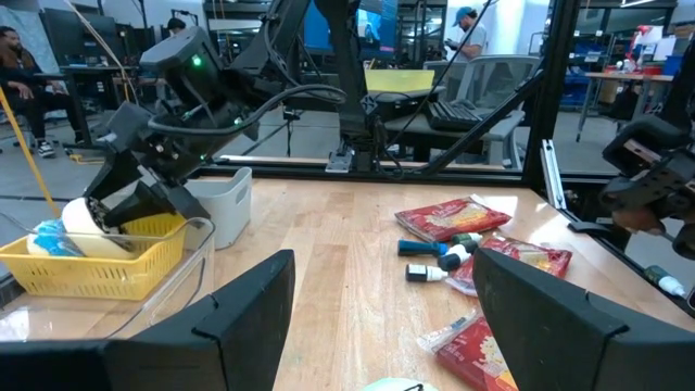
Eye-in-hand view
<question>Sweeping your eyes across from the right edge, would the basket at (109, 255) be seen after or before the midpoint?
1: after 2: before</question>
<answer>1</answer>
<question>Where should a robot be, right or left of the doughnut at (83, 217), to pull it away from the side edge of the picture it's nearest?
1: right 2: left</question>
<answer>1</answer>
